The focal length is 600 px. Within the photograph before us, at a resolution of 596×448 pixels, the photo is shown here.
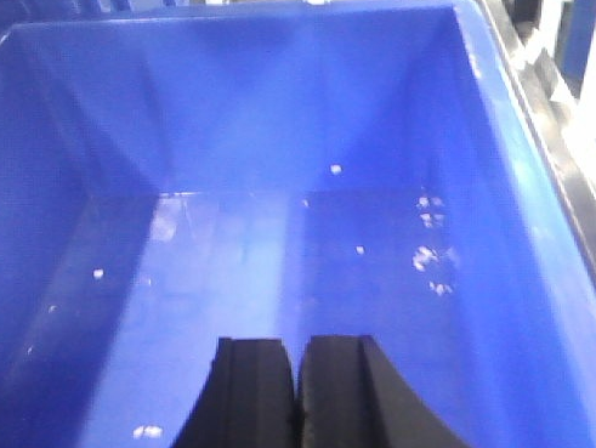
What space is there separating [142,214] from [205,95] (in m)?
0.129

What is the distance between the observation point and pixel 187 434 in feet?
0.285

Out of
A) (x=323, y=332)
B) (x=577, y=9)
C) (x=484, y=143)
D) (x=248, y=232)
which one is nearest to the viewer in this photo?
(x=484, y=143)

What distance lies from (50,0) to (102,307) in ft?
0.810

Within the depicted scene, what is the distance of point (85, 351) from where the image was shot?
442 millimetres

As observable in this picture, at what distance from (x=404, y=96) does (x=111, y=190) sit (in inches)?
11.06

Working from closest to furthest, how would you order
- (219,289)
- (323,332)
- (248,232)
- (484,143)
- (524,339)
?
(524,339), (484,143), (323,332), (219,289), (248,232)

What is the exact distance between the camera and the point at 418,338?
430 mm

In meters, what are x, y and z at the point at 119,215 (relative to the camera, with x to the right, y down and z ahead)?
(-0.162, -0.008, 0.549)

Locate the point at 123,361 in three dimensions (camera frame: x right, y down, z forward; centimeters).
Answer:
(-12.5, 9.8, 43.3)

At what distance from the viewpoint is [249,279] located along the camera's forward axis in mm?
482

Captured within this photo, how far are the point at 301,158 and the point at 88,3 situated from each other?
22.0 cm

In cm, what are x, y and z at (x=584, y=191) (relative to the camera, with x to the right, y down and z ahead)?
(23.8, -2.7, 50.5)

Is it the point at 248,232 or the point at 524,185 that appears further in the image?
the point at 248,232

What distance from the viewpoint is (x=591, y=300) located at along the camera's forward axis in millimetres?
235

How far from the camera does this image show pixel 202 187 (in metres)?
0.556

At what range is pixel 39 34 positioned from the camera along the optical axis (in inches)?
18.31

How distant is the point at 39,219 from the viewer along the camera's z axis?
1.584 feet

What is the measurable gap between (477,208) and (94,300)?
0.299 metres

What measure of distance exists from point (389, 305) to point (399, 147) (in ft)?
0.469

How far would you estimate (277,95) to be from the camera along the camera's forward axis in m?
0.488

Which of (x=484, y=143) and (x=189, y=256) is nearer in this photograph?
(x=484, y=143)

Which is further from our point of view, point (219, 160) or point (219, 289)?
point (219, 160)
